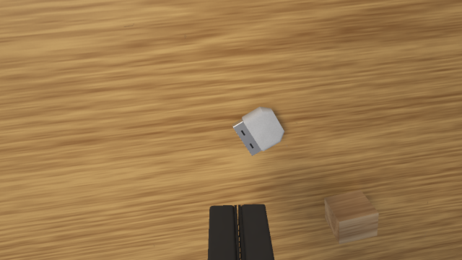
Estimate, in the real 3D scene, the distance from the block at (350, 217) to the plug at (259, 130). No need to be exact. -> approx. 10 centimeters
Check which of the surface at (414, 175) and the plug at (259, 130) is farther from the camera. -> the surface at (414, 175)
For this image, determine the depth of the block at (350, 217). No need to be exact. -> approx. 24 centimeters
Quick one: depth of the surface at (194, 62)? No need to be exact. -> approx. 20 centimeters
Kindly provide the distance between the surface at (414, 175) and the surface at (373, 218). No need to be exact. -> approx. 6 centimeters
